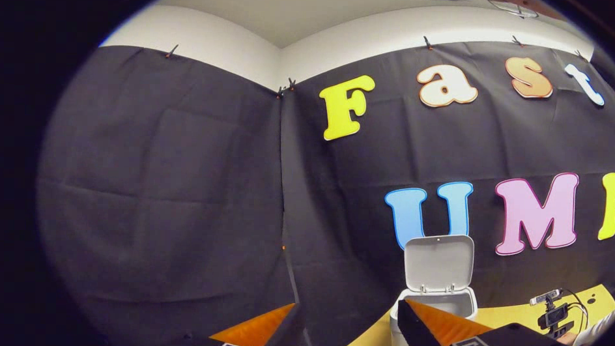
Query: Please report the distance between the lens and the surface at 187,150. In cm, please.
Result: About 66.3 cm.
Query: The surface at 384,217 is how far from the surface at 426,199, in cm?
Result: About 18.6 cm.
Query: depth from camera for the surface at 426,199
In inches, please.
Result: About 25.5 in.
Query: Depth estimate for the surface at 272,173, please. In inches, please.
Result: About 38.2 in.
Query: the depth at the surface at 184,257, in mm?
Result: About 539 mm.
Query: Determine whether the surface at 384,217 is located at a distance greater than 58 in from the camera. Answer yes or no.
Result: No.
